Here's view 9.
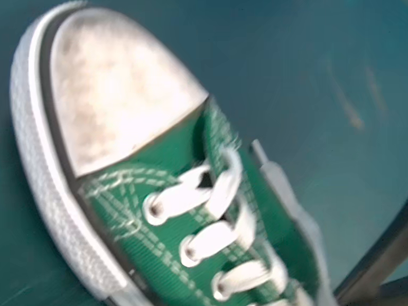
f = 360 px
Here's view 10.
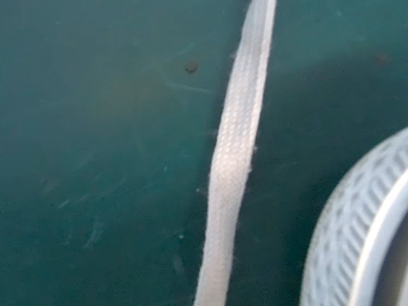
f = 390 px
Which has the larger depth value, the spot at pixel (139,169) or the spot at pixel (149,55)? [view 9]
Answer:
The spot at pixel (149,55) is deeper.
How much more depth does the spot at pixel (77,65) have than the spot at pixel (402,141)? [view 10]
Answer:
About 0.026 metres.
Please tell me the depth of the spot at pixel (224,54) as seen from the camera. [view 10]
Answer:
It's roughly 0.107 metres from the lens.
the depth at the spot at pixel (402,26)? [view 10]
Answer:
The depth is 0.109 metres.
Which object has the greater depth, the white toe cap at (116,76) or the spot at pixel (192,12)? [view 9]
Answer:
The spot at pixel (192,12) sits farther back.
